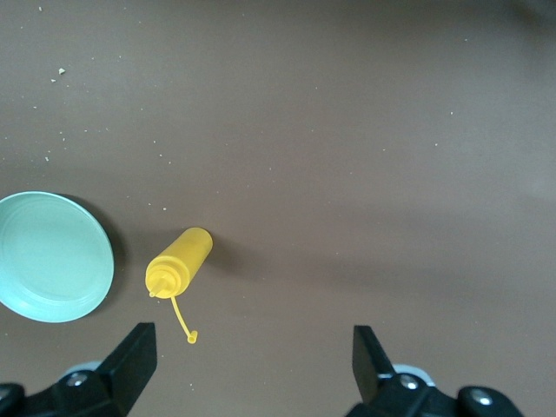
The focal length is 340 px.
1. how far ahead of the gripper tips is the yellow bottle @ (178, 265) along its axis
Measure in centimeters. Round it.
20cm
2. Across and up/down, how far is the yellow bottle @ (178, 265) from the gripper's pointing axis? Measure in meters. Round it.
0.10m left, 0.02m down
